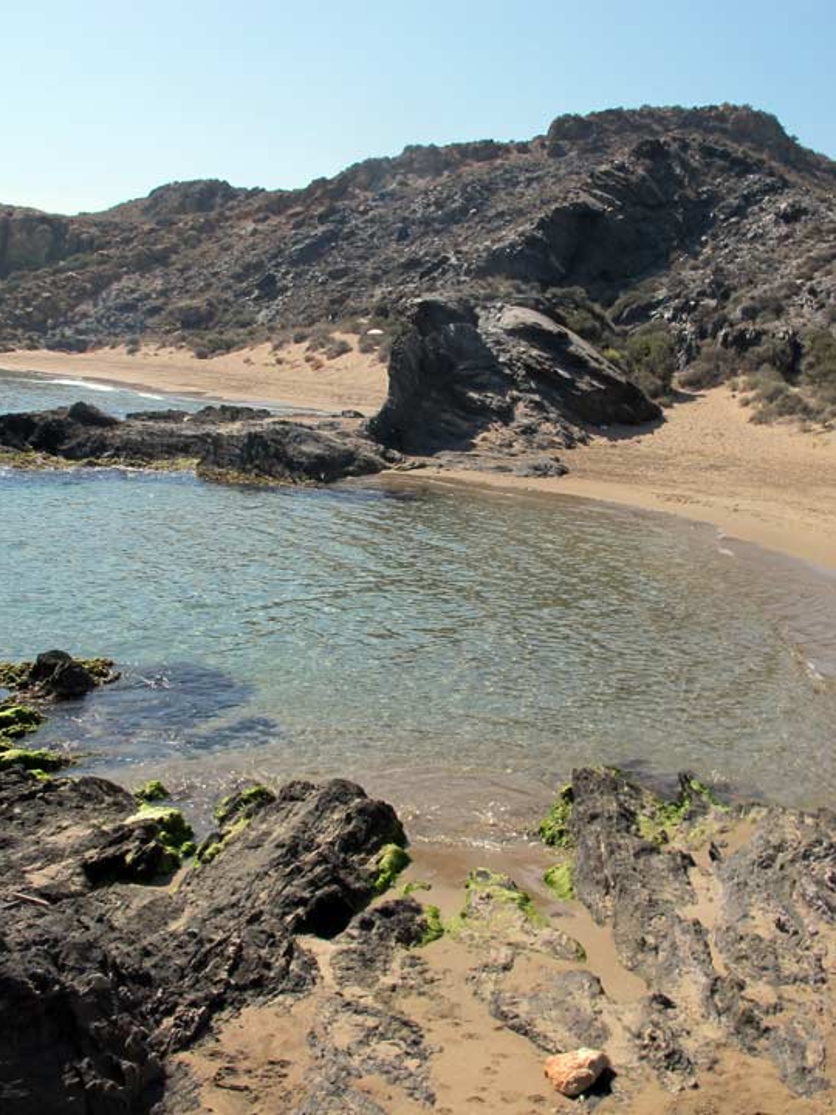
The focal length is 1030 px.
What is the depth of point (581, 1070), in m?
4.86
